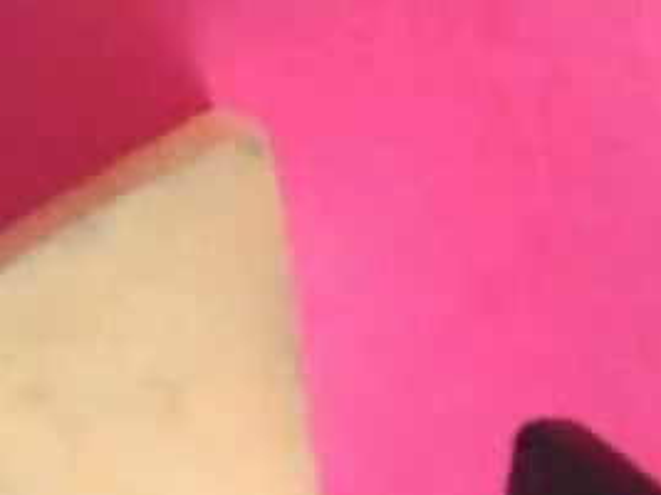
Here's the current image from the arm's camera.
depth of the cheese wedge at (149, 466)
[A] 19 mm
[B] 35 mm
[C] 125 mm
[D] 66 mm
C
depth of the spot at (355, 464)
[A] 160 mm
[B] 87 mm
A
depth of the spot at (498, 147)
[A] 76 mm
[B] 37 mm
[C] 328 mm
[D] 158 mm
D
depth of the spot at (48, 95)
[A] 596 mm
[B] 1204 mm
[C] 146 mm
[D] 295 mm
C
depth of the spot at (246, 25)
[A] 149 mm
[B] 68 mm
A
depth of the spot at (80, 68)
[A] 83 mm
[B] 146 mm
B
